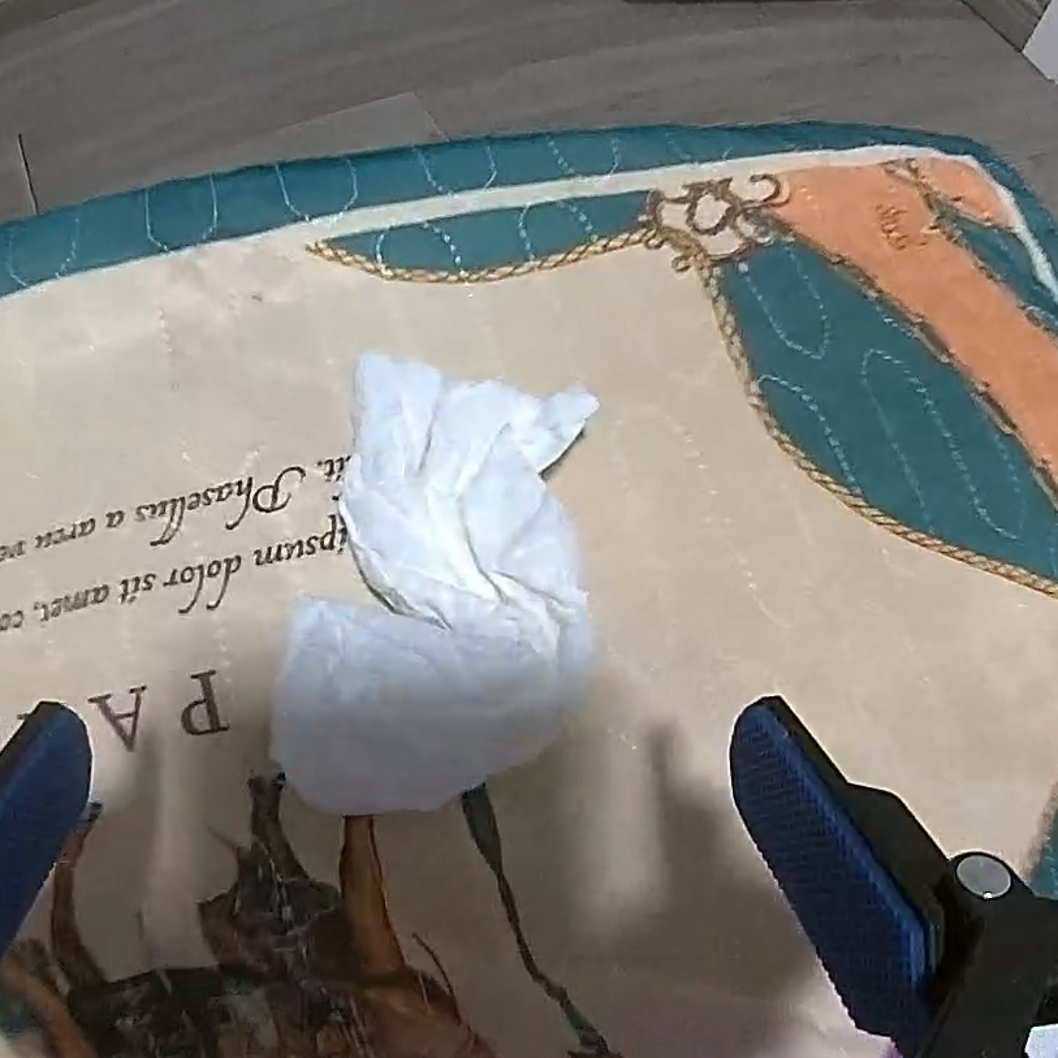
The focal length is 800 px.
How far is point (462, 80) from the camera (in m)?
0.582
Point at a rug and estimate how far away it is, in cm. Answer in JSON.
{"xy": [879, 473], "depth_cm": 17.8}
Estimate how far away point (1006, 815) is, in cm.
14.0
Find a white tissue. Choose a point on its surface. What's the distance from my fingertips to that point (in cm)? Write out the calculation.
Where the fingertips would meet: pixel (408, 703), depth ≈ 13.1 cm
White tissue: pixel (409, 702), depth ≈ 14.2 cm
Ahead = object depth - fingertip depth = 14.2 - 13.1 = 1.1 cm
Right of the fingertips ≈ 0.0 cm
Down from the fingertips ≈ 0.3 cm
Total distance = √(ahead² + right² + down²) = √(1.1² + 0.0² + 0.3²) = 1.1 cm
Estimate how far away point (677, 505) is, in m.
0.173
